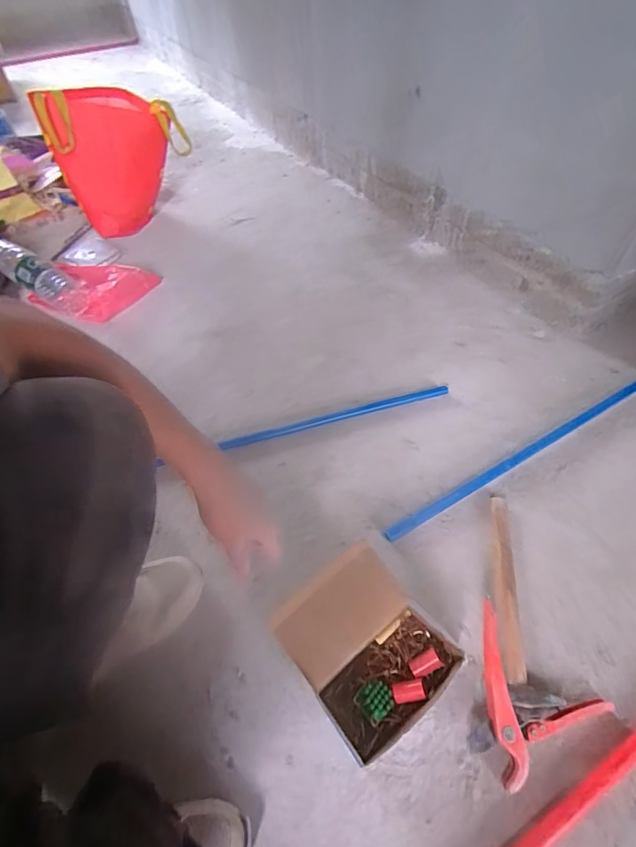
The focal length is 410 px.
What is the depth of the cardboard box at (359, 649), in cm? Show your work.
Opposite edges: (306, 584), (420, 718)
Real size across the view ~ 24.8 cm
Size in pixels = sqrt((420 - 306)**2 + (718 - 584)**2) = 176 px
Distance from the camera = focal length * real size / size in pixels = 410 * 24.8 / 176 = 57.8 cm
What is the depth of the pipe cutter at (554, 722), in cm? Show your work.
Opposite edges: (483, 600), (613, 710)
Real size across the view ~ 22.1 cm
Size in pixels = sqrt((613 - 483)**2 + (710 - 600)**2) = 170 px
Distance from the camera = focal length * real size / size in pixels = 410 * 22.1 / 170 = 53.3 cm
